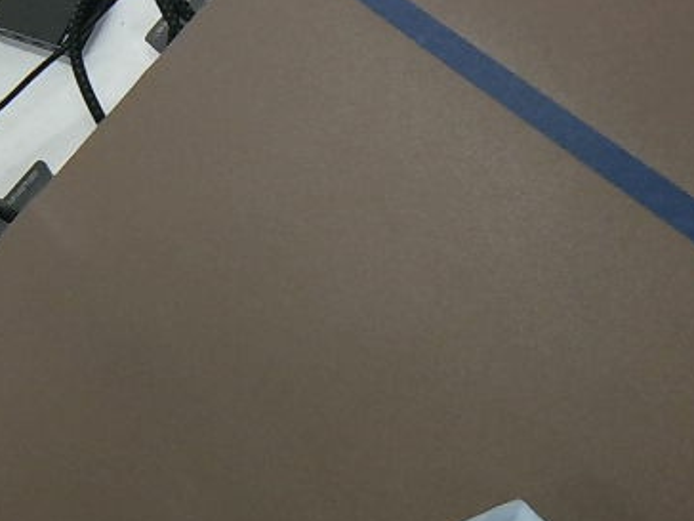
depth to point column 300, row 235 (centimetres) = 28.7
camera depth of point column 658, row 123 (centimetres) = 25.1
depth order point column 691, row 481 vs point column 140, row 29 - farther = point column 140, row 29
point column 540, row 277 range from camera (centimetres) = 25.0
